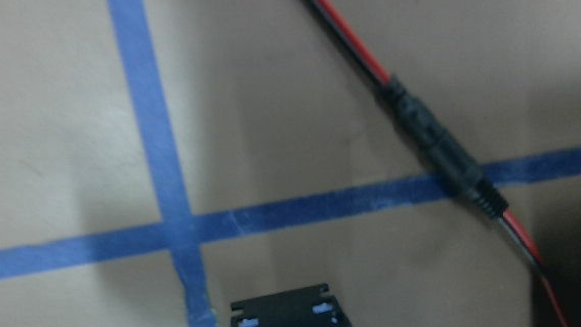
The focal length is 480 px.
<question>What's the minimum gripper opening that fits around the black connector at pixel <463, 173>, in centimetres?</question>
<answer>I'd say 1.1 cm.</answer>
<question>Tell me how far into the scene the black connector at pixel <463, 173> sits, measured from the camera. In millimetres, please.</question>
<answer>Roughly 154 mm from the viewpoint.</answer>
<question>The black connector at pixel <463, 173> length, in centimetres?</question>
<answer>I'd put the black connector at pixel <463, 173> at 5.9 cm.</answer>
